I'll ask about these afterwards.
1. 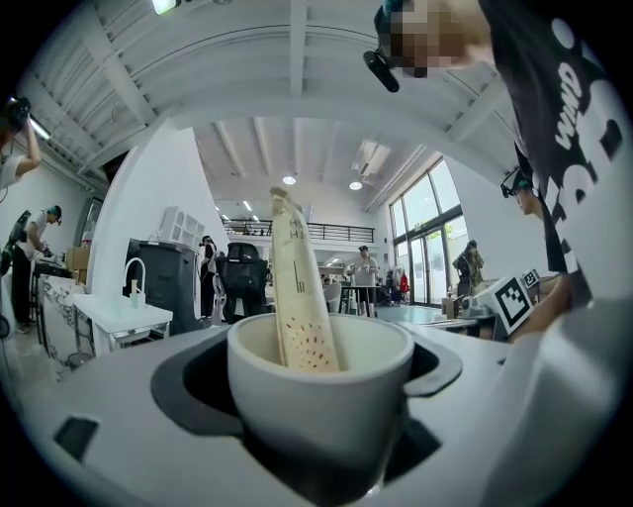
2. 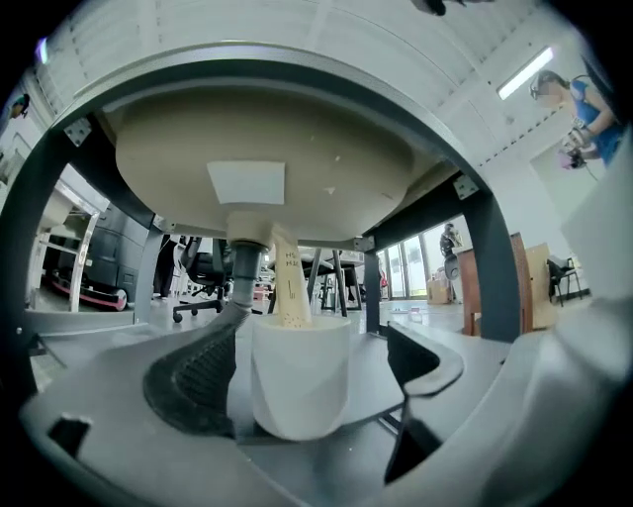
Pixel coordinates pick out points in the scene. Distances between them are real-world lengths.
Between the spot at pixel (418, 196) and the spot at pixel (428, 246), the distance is 4.6 metres.
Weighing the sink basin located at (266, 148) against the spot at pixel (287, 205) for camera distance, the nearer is the sink basin located at (266, 148).
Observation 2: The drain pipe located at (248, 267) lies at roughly 0.2 metres from the camera.
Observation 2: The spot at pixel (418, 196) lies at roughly 0.3 metres from the camera.
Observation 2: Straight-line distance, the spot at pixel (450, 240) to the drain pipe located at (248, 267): 3.1 metres.
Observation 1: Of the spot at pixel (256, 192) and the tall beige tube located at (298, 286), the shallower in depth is the tall beige tube located at (298, 286).
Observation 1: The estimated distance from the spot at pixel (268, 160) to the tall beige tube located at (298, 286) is 7.4 metres.
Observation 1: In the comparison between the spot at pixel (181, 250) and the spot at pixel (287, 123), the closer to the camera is the spot at pixel (181, 250).
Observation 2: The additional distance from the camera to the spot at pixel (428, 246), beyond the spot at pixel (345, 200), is 3.5 metres.
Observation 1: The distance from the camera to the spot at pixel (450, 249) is 3.3 metres.
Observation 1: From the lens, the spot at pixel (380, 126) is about 1.2 metres away.
